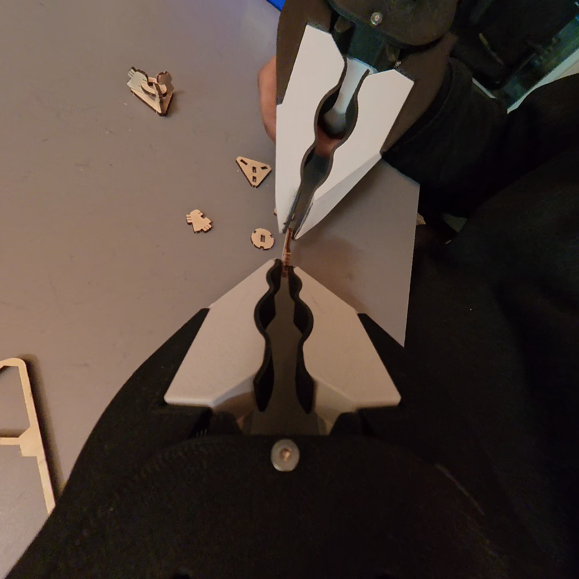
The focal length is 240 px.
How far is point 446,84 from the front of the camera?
224 millimetres

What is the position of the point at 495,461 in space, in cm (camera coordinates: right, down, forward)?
(13.0, 10.9, 15.3)

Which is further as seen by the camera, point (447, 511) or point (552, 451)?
point (552, 451)

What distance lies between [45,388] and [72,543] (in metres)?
0.10

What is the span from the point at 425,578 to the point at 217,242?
168mm

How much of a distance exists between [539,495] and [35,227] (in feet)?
1.05

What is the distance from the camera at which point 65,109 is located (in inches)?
6.29

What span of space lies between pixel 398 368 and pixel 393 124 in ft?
0.42

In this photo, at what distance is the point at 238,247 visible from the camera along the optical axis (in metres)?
0.17

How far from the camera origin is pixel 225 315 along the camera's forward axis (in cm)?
9.3

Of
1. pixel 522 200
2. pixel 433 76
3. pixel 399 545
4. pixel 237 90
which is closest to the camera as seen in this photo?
pixel 399 545

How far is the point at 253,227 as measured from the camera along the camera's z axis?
184 mm

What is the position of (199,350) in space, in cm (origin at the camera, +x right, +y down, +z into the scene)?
(-2.9, 2.0, 7.9)

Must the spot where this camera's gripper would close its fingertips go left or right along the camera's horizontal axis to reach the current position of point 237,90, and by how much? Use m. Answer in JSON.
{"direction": "left", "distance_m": 0.050}

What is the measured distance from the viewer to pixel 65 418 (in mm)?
108

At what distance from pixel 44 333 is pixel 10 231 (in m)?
0.06

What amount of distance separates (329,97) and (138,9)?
0.775ft

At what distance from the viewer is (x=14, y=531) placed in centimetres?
9.2

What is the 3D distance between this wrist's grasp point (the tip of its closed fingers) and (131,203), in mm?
109

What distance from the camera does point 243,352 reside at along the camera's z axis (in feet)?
0.26

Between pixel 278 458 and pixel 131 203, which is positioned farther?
pixel 131 203

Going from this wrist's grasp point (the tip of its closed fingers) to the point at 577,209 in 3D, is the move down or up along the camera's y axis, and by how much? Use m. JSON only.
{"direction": "up", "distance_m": 0.044}

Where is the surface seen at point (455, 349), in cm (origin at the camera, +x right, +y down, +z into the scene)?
(13.1, 4.8, 19.2)

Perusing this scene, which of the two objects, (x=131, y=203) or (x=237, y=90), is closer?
(x=131, y=203)

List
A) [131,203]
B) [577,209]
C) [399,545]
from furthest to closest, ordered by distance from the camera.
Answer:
[577,209]
[131,203]
[399,545]

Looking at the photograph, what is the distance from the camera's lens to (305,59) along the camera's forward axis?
124mm

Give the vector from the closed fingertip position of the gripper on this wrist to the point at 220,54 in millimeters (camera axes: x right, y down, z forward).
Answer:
(-69, -220, 90)
